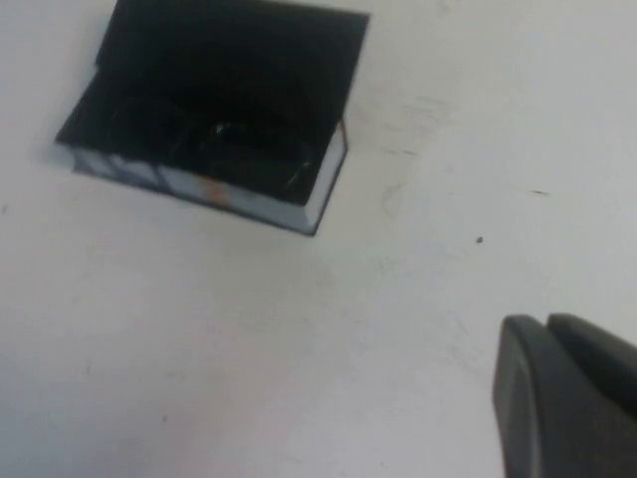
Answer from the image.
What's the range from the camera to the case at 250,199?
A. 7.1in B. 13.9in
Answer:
B
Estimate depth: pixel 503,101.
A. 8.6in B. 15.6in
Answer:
B
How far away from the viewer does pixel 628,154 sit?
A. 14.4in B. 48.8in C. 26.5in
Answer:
A
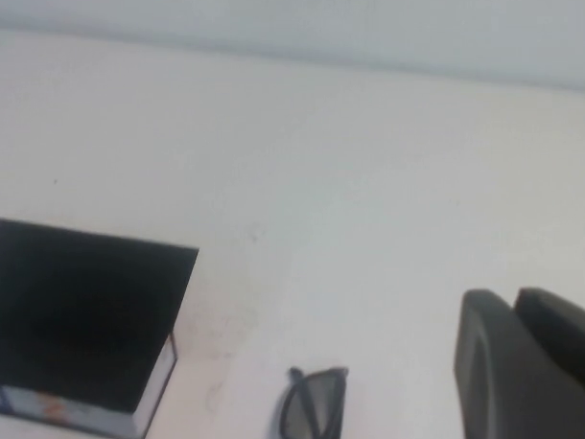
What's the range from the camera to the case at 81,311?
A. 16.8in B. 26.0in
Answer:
A
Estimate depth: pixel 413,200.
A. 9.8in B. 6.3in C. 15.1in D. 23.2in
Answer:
D
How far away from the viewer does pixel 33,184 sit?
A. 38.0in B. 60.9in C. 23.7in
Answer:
C
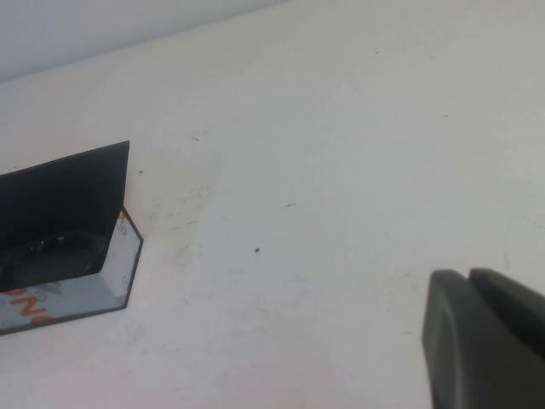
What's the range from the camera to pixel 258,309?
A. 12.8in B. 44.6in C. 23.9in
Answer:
A
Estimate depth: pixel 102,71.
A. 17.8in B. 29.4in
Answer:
B
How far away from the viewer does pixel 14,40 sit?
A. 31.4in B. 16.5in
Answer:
A
